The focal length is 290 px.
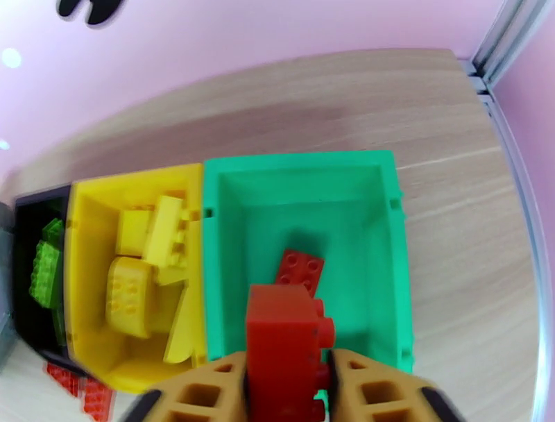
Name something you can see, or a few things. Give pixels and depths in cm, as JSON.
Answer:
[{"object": "green bin", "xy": [298, 160], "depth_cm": 17.5}]

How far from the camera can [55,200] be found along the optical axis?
0.193 m

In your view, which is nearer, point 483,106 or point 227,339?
point 227,339

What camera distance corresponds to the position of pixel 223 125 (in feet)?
0.893

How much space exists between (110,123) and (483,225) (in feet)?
1.388

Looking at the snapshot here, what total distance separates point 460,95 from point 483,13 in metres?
0.122

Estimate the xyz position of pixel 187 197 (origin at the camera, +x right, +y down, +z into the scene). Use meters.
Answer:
(-0.067, -0.014, 0.192)

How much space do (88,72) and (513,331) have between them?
1.688 feet

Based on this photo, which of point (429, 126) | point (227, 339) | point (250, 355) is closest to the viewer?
point (250, 355)

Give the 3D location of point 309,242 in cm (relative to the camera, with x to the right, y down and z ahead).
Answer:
(1.9, 2.0, 24.0)

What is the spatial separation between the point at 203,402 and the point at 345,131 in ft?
0.808

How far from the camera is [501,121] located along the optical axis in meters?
0.280

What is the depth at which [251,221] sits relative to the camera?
24.6cm

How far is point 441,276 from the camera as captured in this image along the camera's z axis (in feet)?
0.744

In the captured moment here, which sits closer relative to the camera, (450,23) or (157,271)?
(157,271)

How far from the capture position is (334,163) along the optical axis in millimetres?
173

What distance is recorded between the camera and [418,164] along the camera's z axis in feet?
0.818

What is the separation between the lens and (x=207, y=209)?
173 mm
